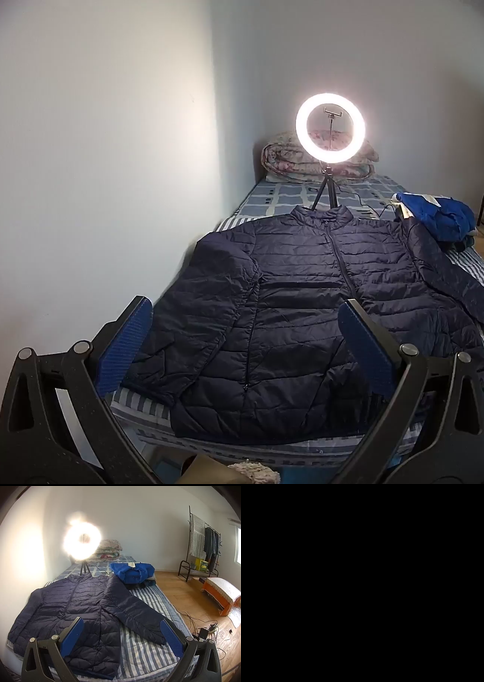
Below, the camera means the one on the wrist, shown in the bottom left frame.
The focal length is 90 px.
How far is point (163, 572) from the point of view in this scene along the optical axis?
1.902m

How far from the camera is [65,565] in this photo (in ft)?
3.411

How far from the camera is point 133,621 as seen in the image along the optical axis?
353 millimetres

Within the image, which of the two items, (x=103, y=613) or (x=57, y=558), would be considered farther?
(x=57, y=558)

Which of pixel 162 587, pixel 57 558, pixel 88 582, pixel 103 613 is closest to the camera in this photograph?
pixel 103 613

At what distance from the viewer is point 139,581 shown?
58.3cm

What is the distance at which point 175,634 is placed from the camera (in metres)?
0.073

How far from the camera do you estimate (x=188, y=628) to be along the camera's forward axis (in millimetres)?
644

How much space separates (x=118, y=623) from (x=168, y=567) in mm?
2032

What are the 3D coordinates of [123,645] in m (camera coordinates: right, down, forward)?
(0.006, 0.197, 0.289)

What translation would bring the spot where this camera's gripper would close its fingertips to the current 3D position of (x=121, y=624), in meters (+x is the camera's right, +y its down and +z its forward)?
(-0.001, 0.105, 0.239)

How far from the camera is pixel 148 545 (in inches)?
66.02

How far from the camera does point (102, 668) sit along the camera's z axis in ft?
0.642

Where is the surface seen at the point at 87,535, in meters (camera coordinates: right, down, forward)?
(-0.287, -0.457, 0.641)

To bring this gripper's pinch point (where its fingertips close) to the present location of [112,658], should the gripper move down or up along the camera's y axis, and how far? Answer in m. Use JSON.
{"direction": "down", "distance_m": 0.174}

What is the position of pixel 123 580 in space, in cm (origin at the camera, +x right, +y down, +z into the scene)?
(0.7, -6.1, 57.9)

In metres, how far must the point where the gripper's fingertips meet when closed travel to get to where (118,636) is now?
0.212

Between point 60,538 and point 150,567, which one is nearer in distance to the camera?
point 150,567

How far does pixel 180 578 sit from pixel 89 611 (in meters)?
1.901

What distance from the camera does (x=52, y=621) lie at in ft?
1.015

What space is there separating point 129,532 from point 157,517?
697 millimetres

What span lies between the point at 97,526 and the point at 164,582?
1.595m

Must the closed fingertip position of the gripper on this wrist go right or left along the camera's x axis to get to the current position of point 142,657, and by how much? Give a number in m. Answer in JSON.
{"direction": "right", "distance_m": 0.068}

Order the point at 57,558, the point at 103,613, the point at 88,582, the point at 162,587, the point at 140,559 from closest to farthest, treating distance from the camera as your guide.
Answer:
the point at 103,613
the point at 88,582
the point at 57,558
the point at 162,587
the point at 140,559

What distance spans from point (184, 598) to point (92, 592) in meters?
1.145

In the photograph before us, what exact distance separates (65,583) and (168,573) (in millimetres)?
1934

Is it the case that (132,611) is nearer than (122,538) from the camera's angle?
Yes
